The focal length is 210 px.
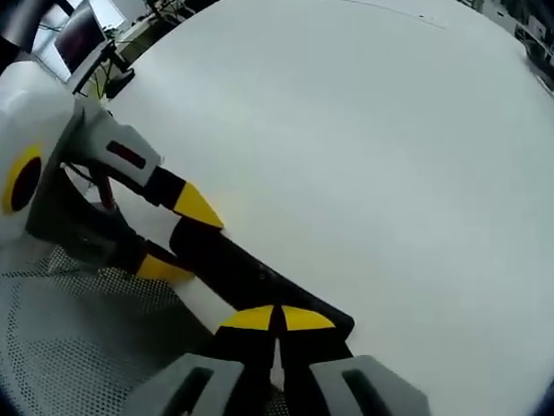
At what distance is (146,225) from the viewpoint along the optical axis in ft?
0.60

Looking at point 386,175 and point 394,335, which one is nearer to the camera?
point 394,335

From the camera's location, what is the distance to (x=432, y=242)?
11.9cm

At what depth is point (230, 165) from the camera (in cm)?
17.9

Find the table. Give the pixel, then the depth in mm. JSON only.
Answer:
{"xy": [391, 160], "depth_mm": 144}

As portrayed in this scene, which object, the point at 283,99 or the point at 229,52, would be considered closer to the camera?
the point at 283,99

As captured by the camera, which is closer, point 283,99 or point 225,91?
point 283,99

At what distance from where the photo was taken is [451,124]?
13.8 cm

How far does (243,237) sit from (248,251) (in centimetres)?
1.2

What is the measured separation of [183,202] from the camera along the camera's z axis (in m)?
0.12

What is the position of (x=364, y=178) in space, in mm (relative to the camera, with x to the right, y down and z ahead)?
(64, -22, 146)

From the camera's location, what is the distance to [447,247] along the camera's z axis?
114 millimetres

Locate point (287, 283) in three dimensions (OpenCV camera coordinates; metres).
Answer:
(0.006, 0.046, 0.125)

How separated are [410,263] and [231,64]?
0.30m

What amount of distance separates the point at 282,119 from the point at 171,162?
12.2cm

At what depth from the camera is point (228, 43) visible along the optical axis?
0.888 ft

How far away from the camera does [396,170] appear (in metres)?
0.14

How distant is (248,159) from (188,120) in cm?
10.8

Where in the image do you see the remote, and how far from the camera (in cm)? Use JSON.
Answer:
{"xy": [250, 276], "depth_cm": 13.2}
